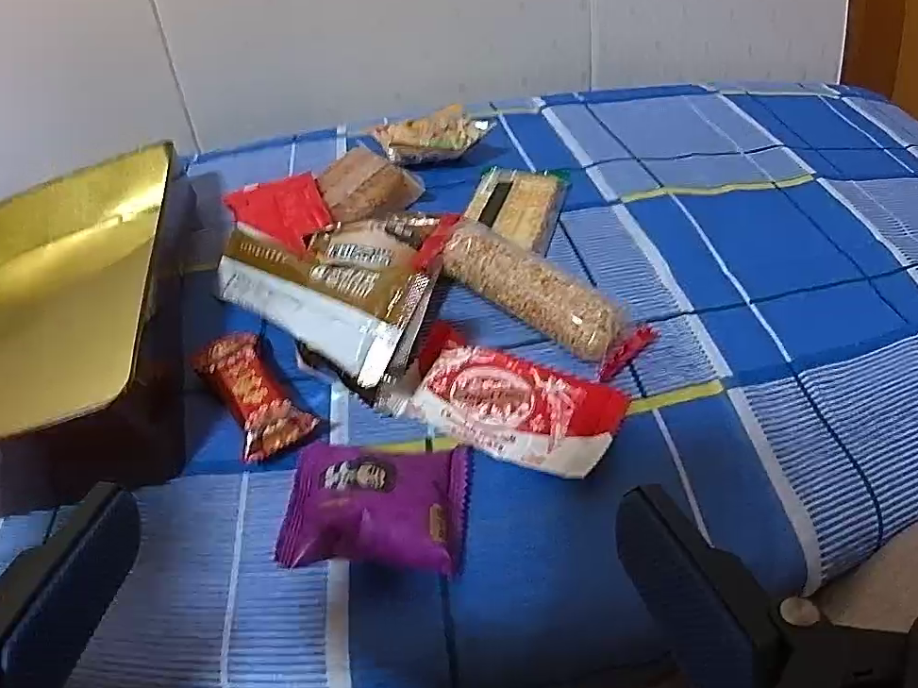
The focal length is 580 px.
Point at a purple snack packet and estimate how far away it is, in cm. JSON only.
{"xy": [374, 506], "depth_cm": 18.0}
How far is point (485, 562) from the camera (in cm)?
18.6
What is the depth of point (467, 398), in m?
0.23
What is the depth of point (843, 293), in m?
0.24
